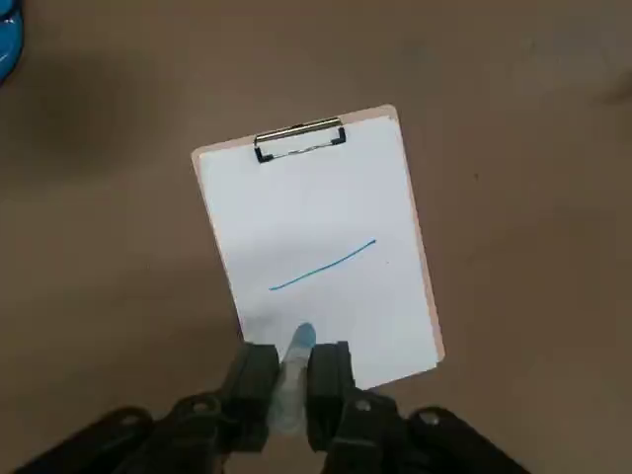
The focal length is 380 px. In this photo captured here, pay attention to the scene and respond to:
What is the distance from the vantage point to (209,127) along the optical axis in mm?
381

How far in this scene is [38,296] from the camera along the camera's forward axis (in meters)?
0.369

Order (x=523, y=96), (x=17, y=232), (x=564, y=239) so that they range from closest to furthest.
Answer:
(x=17, y=232)
(x=523, y=96)
(x=564, y=239)

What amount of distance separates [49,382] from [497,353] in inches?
20.06

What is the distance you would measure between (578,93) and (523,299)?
26.0 cm

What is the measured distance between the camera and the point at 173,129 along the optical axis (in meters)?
0.374

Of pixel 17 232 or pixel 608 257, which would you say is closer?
pixel 17 232

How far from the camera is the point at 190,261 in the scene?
39.3cm

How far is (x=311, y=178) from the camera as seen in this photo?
40.4cm

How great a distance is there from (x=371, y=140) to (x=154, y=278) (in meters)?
0.269

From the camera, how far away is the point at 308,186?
0.404m

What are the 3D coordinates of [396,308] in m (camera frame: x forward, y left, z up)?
(0.445, -0.090, -0.079)

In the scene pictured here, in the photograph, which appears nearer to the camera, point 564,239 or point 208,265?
point 208,265

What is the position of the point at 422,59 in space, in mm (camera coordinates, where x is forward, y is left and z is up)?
(415, -113, 198)

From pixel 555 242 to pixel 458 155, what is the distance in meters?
0.176

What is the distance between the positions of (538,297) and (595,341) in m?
0.118

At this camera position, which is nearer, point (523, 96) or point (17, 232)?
point (17, 232)

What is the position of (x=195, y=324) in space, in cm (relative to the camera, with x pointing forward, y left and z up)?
(40.3, 13.1, -8.8)

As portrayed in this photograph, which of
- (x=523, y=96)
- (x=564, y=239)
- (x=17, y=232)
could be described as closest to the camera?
(x=17, y=232)

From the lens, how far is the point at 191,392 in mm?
412

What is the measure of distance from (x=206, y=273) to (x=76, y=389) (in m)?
0.178

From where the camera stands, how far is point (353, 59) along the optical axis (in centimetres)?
40.0

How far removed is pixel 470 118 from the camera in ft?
1.427
